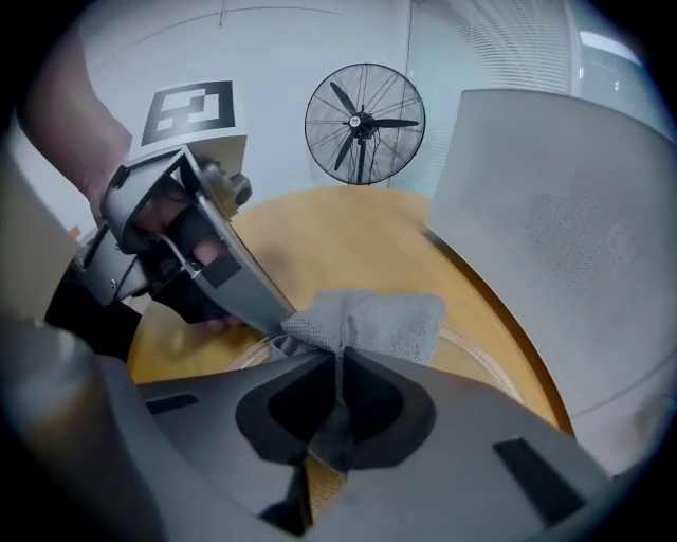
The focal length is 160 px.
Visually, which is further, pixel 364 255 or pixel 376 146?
pixel 376 146

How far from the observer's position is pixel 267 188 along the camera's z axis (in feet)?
3.71

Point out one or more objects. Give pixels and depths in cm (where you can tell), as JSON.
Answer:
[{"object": "cloth", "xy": [385, 317], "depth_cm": 12.8}, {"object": "glass", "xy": [480, 364]}]

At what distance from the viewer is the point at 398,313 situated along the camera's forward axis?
12.9cm

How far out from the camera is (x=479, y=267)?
17.4cm

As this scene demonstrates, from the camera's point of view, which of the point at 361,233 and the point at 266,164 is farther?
the point at 266,164

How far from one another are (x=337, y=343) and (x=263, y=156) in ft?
4.45

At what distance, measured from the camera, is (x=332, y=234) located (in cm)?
26.6

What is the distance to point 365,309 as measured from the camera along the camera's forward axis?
0.13 m

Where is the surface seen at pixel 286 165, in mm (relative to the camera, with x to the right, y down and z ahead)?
(-414, -818, 1078)

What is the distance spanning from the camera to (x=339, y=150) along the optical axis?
0.91 m

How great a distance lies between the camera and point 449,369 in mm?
103

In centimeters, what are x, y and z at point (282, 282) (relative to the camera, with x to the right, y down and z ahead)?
(-6.5, 1.3, 17.8)

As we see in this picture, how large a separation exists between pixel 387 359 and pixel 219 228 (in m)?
0.12

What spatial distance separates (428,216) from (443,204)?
0.04 meters

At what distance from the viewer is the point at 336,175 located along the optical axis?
102.7cm

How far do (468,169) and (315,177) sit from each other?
1238 millimetres

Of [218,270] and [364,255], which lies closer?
[218,270]
